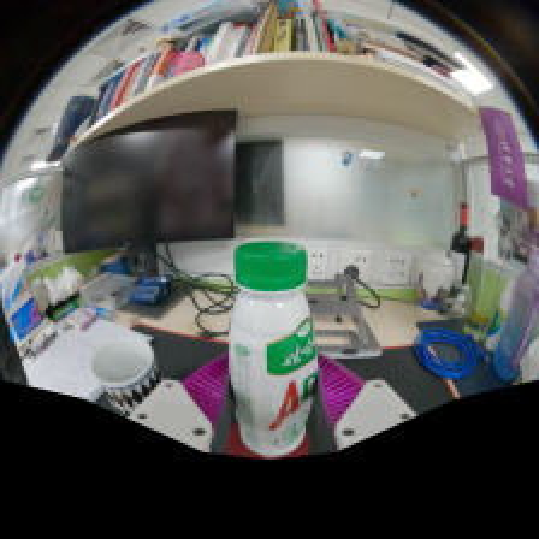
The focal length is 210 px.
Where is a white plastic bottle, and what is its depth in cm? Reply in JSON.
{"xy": [273, 359], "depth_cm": 9.2}
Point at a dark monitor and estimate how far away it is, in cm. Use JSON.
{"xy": [172, 179], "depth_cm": 41.6}
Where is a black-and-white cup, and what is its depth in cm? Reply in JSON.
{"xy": [126, 369], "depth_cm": 17.9}
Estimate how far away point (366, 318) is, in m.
0.42
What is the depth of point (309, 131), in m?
0.44
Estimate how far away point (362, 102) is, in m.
0.31
